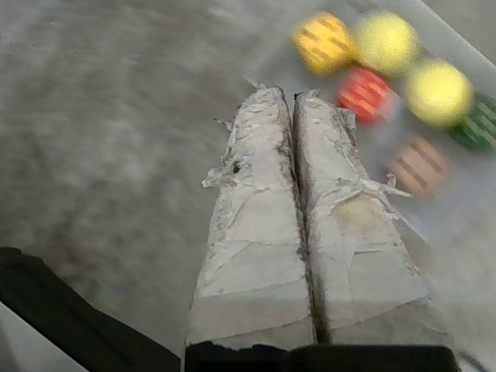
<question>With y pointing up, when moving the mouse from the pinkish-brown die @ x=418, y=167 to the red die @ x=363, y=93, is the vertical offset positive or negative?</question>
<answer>positive</answer>
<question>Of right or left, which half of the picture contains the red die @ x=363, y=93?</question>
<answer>right</answer>
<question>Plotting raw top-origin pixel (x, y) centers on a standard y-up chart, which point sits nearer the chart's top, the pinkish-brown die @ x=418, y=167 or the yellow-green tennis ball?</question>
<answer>the pinkish-brown die</answer>
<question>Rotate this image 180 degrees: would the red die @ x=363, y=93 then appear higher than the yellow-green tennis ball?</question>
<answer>yes</answer>
